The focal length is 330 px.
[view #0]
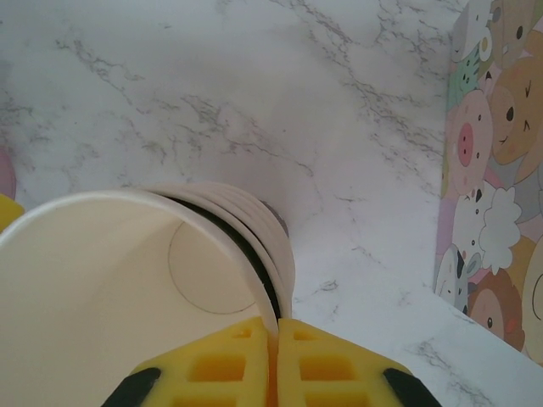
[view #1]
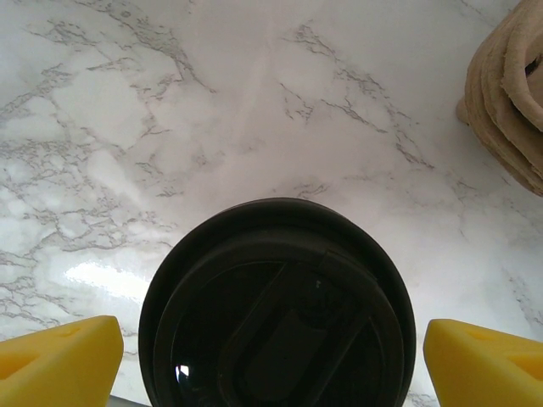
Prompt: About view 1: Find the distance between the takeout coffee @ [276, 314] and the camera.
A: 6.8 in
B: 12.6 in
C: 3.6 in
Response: C

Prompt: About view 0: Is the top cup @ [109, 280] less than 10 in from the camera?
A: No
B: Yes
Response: B

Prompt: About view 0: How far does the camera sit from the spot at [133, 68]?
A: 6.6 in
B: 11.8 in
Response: B

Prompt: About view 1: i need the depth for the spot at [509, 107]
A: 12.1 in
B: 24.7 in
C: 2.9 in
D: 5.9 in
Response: D

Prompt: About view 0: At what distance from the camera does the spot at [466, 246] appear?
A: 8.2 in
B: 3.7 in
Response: A

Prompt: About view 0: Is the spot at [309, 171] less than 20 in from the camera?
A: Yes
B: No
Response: A

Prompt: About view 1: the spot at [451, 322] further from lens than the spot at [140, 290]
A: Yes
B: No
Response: B

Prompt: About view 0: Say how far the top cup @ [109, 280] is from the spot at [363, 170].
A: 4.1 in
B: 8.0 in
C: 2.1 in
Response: B

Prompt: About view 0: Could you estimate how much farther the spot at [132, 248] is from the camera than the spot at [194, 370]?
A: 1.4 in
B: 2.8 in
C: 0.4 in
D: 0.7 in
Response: B

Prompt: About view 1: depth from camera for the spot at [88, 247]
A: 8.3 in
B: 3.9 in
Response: A

